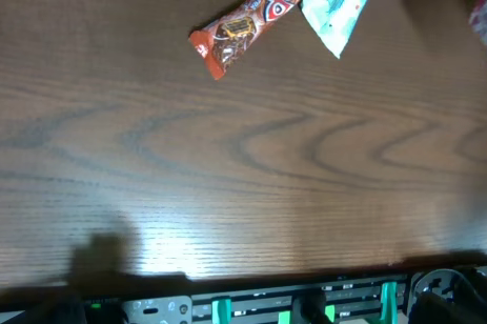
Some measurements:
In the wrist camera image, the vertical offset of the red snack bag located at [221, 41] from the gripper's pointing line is 6 centimetres up.
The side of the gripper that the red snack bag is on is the left.
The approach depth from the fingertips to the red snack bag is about 31 centimetres.
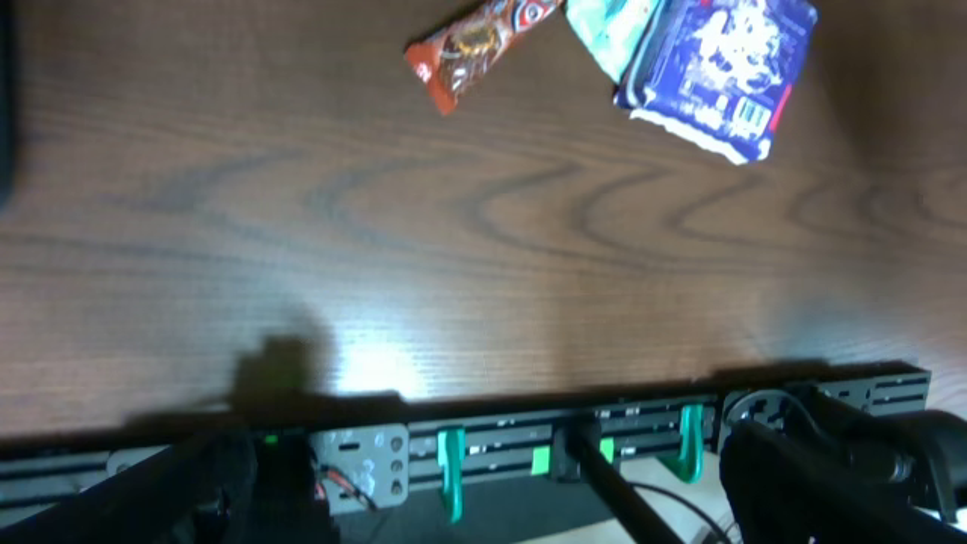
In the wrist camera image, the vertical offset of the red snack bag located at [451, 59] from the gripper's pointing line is 6 centimetres up.
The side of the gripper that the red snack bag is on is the left.
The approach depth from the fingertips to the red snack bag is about 31 centimetres.
